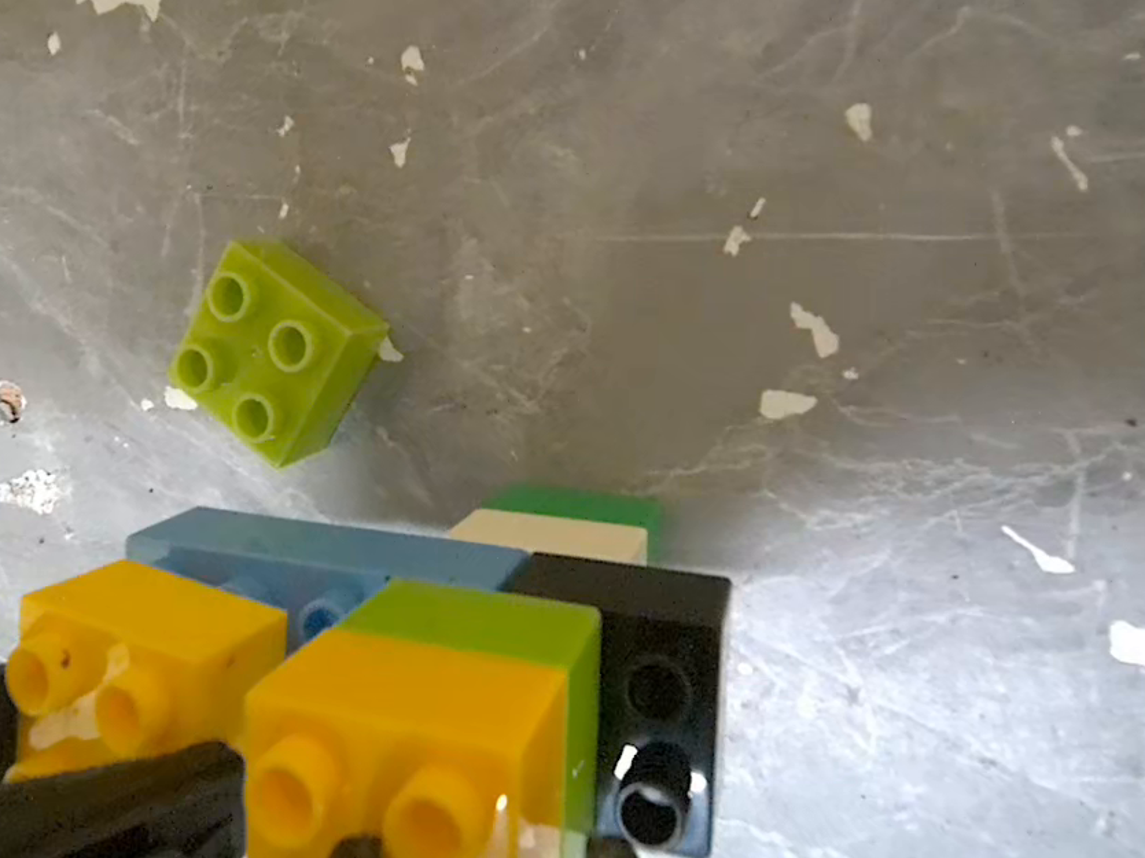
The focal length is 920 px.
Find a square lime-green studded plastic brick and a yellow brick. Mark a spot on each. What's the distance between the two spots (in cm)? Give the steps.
Square lime-green studded plastic brick: pixel (278, 352), depth ≈ 17.8 cm
Yellow brick: pixel (405, 741), depth ≈ 9.1 cm
Gap across the image ≈ 4.8 cm
Depth gap = 17.8 - 9.1 = 8.7 cm
Straight-line distance = √(gap across the image² + depth gap²) = √(4.8² + 8.7²) = 9.9 cm
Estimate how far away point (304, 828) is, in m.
0.092
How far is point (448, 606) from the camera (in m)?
0.119
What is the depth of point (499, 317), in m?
0.186
